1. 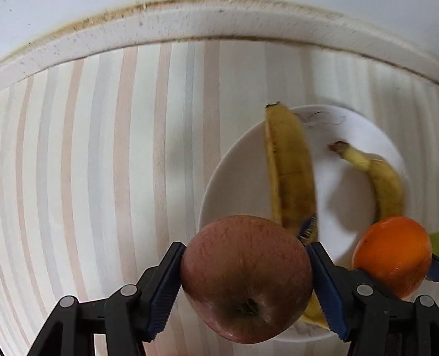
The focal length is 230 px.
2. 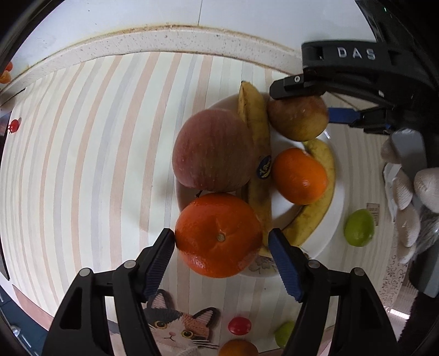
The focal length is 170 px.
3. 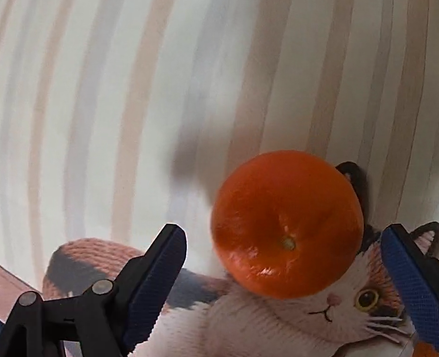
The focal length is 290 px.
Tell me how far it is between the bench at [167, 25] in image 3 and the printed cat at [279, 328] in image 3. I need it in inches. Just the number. 7.4
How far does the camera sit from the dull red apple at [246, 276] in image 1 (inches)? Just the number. 3.0
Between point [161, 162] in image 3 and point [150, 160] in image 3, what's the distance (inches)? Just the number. 0.3
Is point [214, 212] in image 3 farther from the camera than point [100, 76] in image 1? No
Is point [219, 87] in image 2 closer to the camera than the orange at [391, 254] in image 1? No
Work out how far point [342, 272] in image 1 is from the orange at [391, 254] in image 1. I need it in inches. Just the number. 2.0
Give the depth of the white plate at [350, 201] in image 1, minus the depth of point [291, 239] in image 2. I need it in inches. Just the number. 1.3
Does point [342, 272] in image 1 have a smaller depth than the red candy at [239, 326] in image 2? Yes
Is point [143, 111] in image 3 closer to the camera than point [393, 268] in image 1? No
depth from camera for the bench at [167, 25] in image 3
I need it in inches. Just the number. 5.6
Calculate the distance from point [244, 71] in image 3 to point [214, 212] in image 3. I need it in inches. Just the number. 2.8
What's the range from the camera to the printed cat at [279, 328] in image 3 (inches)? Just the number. 6.3
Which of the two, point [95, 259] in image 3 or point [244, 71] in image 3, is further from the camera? point [95, 259] in image 3
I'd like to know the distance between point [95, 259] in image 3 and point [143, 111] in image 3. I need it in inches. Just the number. 3.9
